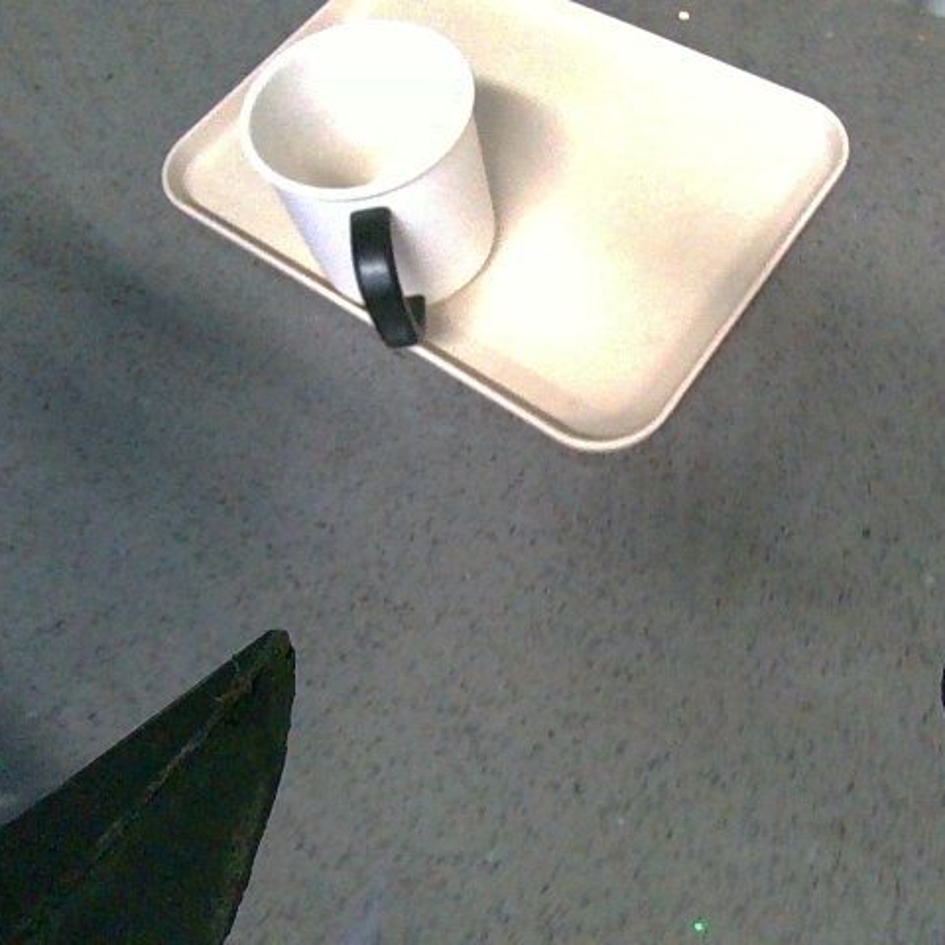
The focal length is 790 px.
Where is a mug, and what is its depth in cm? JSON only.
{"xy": [355, 119], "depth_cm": 33.9}
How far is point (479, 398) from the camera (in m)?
0.34
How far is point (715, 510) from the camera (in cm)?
31.7
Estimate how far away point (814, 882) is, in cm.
26.4
